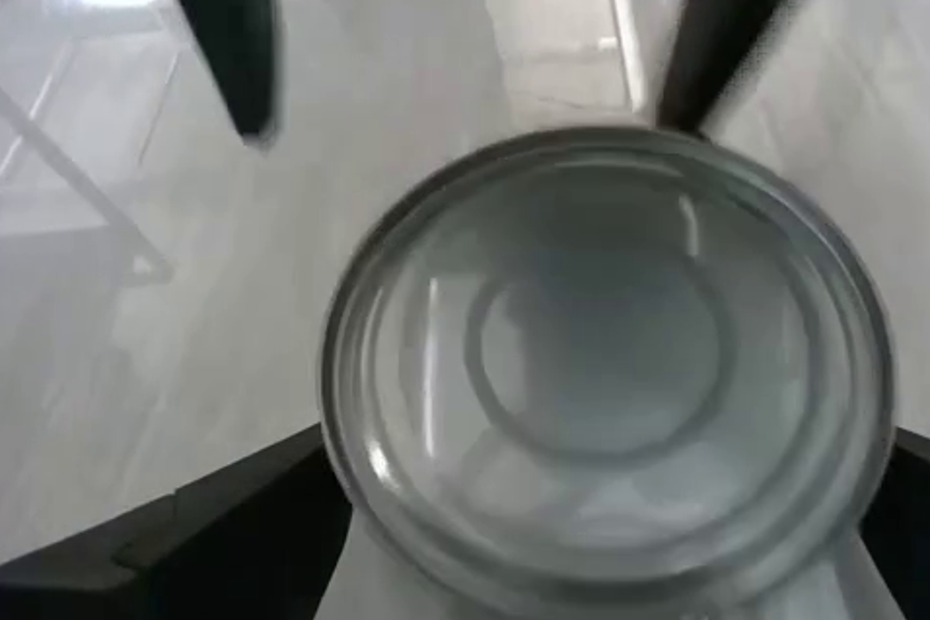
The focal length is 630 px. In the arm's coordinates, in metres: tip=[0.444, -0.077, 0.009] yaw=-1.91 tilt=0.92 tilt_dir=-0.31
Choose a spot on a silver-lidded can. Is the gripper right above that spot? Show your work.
Silver-lidded can: pixel (606, 376)
Where the gripper would land: (602, 441)
Gap right in the picture ≈ 0.001 m
Gap up in the picture ≈ 0.001 m
Picture right, in the arm's axes = (cos(yaw), sin(yaw)) = (cos(-1.91), sin(-1.91)) = (-0.333, -0.943)
Picture up, in the arm's axes = (-sin(yaw), cos(yaw)) = (0.943, -0.333)
Move = gap right * picture right + gap up * picture up = 0.001 * (-0.333, -0.943) + 0.001 * (0.943, -0.333) = (0.001, -0.001) m
New position = tip + move = (0.444, -0.077) + (0.001, -0.001) = (0.445, -0.078) m
Length of the move = sqrt(0.001^2 + (-0.001)^2) = 0.001 m
Lined up (within 0.02 m)? 0.001 < 0.02, so yes
